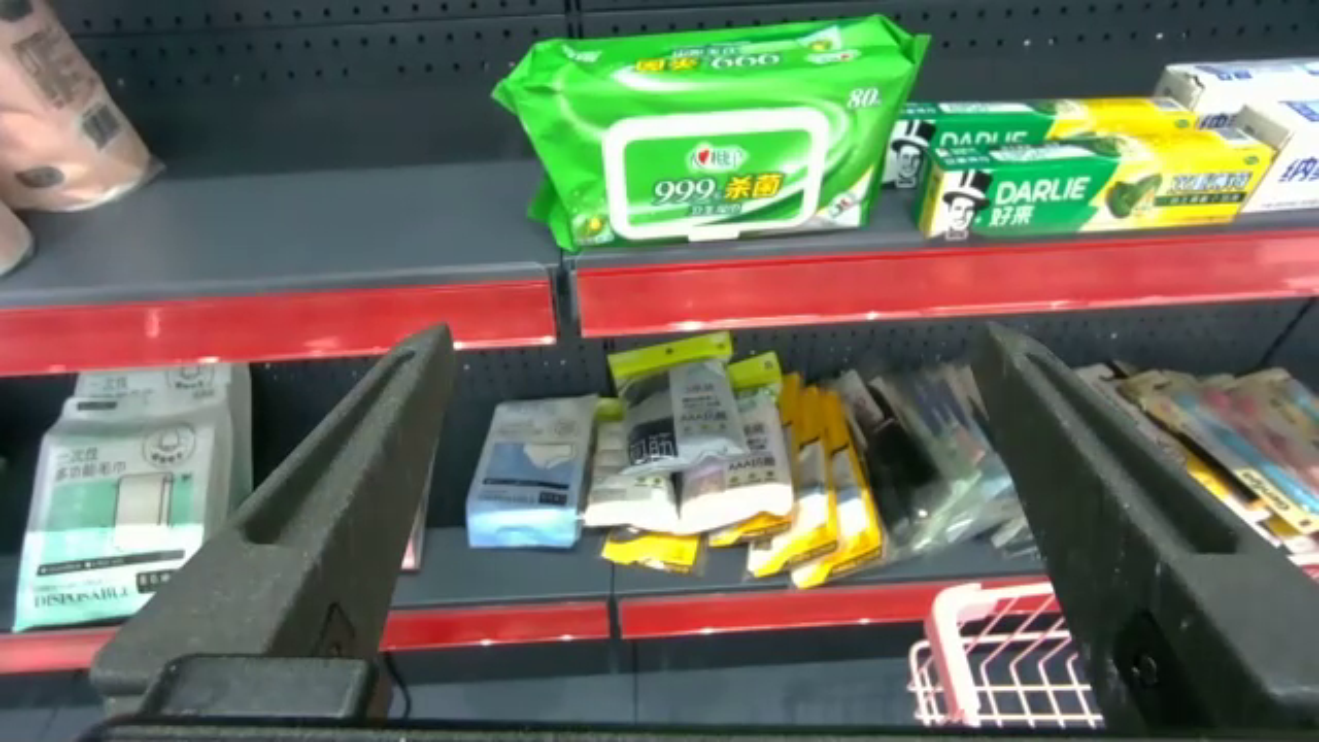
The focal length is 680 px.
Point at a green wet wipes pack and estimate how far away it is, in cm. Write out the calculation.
Location: (712, 135)
Endpoints: (534, 148), (894, 122)
Size in the image = √((894 − 534)² + (148 − 122)²) = 361 px
Physical size ≈ 19.2 cm
Distance from the camera = focal length × physical size / size in the image = 680 × 19.2 / 361 = 36.2 cm
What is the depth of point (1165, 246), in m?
0.407
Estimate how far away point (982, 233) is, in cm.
41.4
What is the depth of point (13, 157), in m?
0.426
